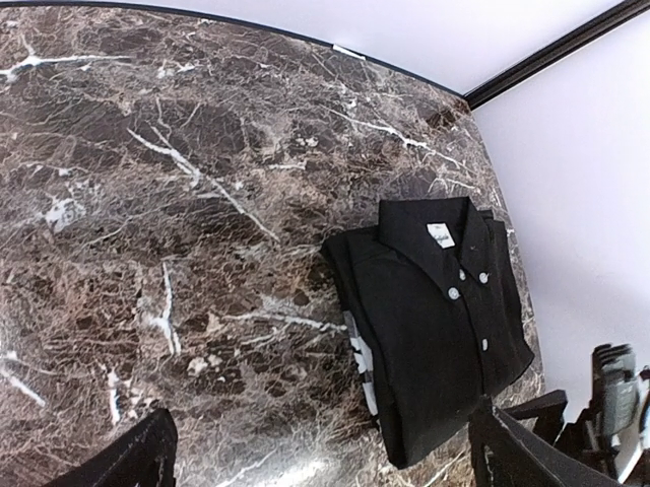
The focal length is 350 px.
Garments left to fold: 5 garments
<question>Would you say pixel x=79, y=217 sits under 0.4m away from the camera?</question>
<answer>yes</answer>
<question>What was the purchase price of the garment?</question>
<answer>The photo cannot show that.</answer>
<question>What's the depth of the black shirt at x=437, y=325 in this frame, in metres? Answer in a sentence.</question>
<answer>The distance from the camera to the black shirt at x=437, y=325 is 0.302m.</answer>
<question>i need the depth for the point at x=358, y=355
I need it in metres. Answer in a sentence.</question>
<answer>The scene depth at the point at x=358, y=355 is 0.301m.</answer>
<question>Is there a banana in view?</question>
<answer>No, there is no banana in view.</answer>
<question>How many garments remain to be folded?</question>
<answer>5 garments</answer>
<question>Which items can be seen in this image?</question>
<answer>A folded shirt, a marbled surface and gripper parts</answer>
